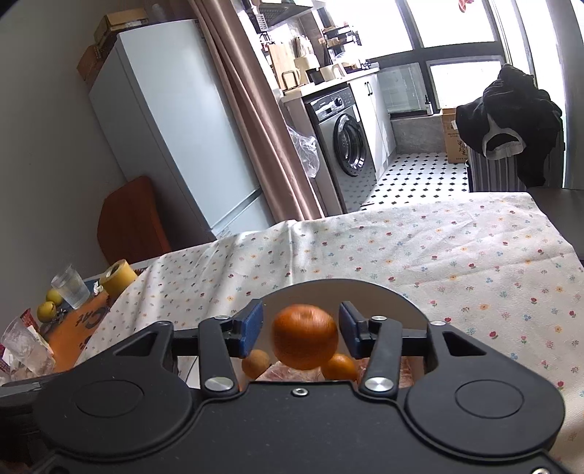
Depth reading at the black garment?
[A] 25.6 inches
[B] 17.2 inches
A
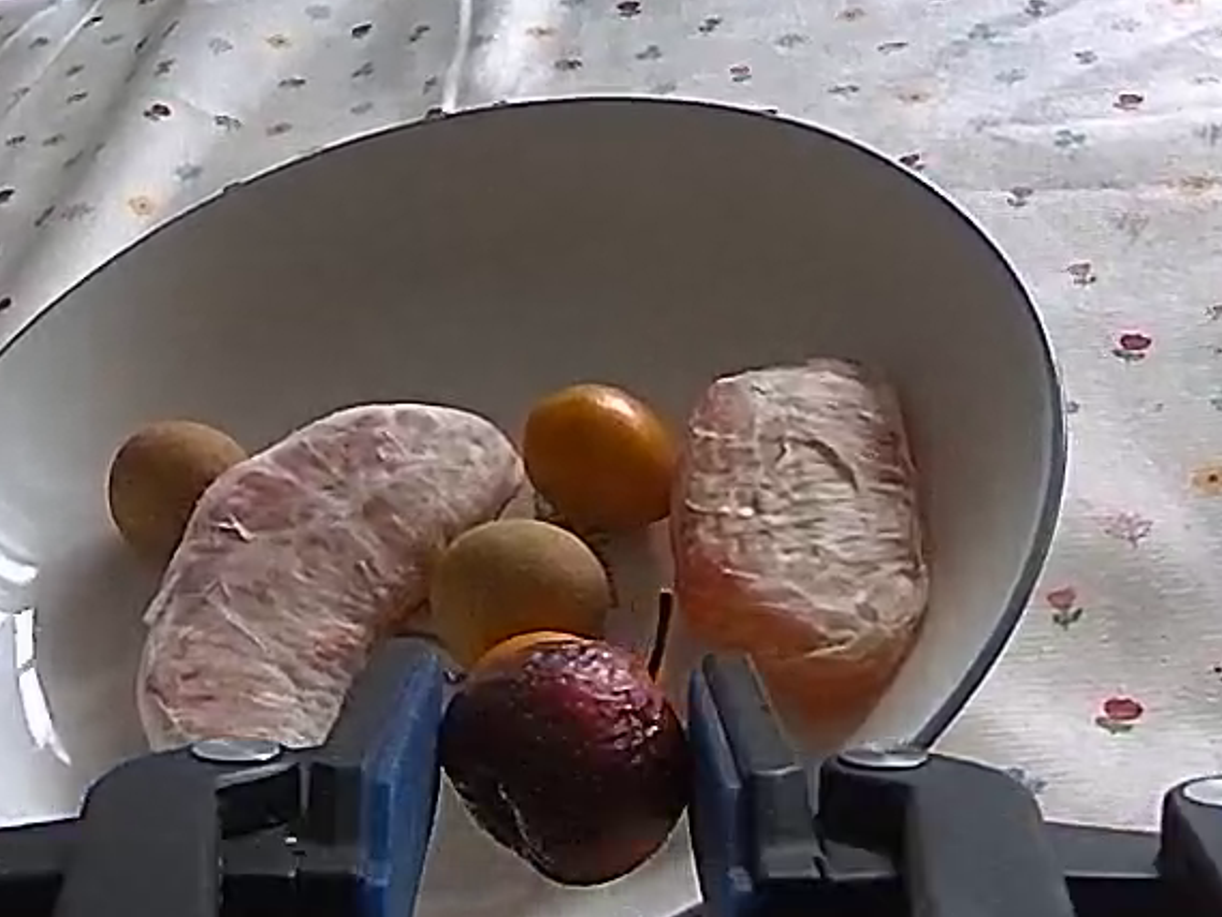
Depth reading at the white bowl?
[A] 34.3 inches
[B] 55.7 inches
[C] 13.1 inches
[D] 21.2 inches
C
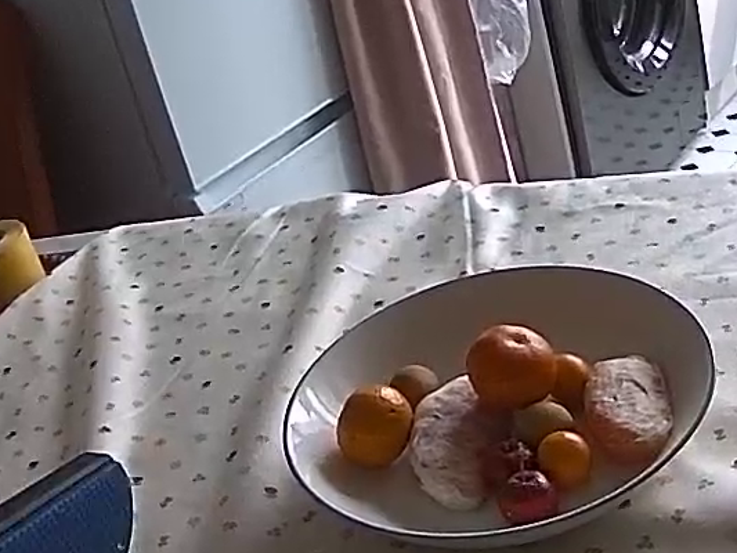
Depth reading at the white bowl?
[A] 21.5 inches
[B] 10.8 inches
[C] 42.7 inches
A
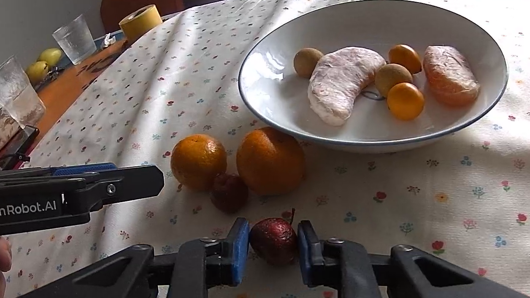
Depth reading at the white bowl?
[A] 9.9 inches
[B] 5.3 inches
A
